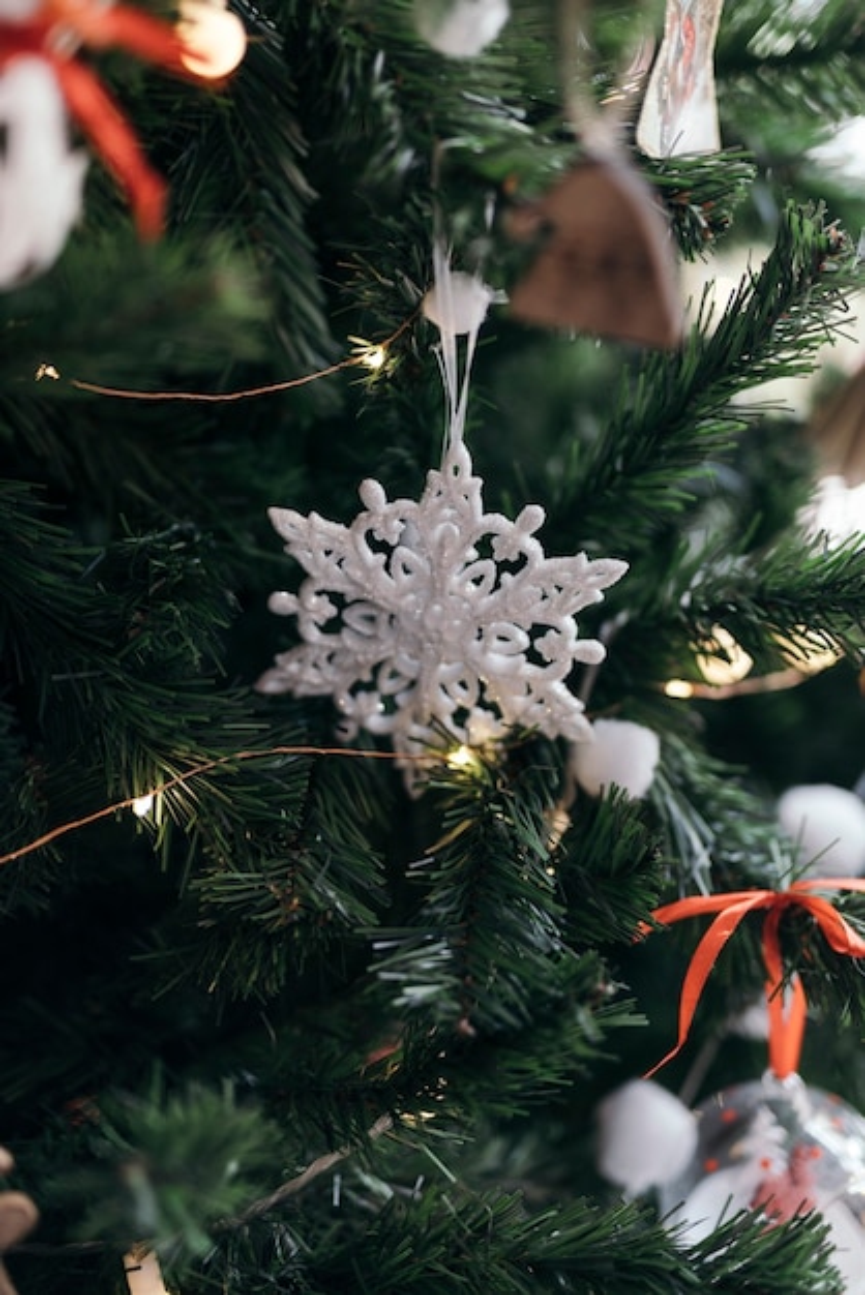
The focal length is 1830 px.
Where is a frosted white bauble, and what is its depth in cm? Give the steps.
Pixel: (644, 1136)
Opposite edges: (636, 1194), (650, 1080)
Size in pixels = √((650 − 636)² + (1194 − 1080)²) = 115 px
Actual size ≈ 3.9 cm
Depth = focal length × actual size ÷ size in pixels = 1830 × 3.9 ÷ 115 = 62.1 cm
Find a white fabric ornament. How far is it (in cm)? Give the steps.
Pixel: (439, 607)
Opposite edges: (361, 487), (547, 735)
Size in pixels = √((547 − 361)² + (735 − 487)²) = 310 px
Actual size ≈ 9.3 cm
Depth = focal length × actual size ÷ size in pixels = 1830 × 9.3 ÷ 310 = 54.9 cm
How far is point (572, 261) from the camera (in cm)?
46.5
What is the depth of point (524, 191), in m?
0.470
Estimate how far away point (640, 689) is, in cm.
61.1
